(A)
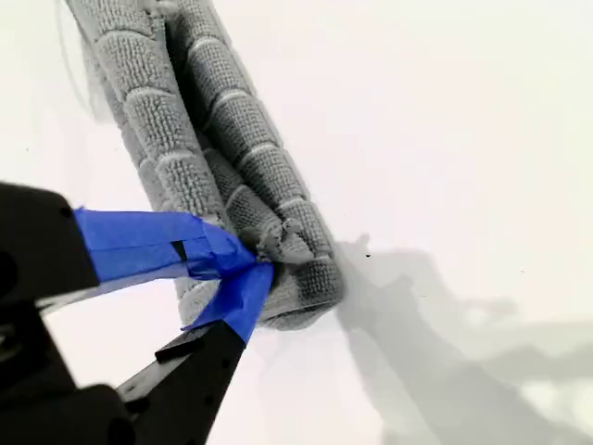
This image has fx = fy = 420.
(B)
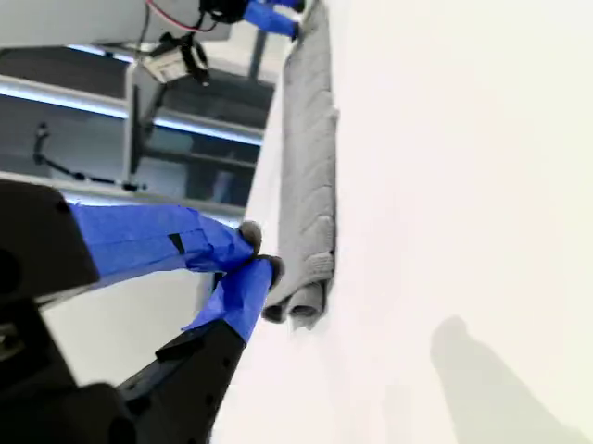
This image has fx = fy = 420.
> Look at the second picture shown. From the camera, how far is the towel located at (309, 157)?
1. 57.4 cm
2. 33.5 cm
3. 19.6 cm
2
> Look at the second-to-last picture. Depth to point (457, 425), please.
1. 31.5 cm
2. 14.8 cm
2
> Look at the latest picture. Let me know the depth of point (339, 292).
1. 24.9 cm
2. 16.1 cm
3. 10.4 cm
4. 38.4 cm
1
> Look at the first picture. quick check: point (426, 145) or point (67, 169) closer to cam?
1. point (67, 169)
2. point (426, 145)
2
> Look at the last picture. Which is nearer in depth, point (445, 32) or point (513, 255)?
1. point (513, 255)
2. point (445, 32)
1
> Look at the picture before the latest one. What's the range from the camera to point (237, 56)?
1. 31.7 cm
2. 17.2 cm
2
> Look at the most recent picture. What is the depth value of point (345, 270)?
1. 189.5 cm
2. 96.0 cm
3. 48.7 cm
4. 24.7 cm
4
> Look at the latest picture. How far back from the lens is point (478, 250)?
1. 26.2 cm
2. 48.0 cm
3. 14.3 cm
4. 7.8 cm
3
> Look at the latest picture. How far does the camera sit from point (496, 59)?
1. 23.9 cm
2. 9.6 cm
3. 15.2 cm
3
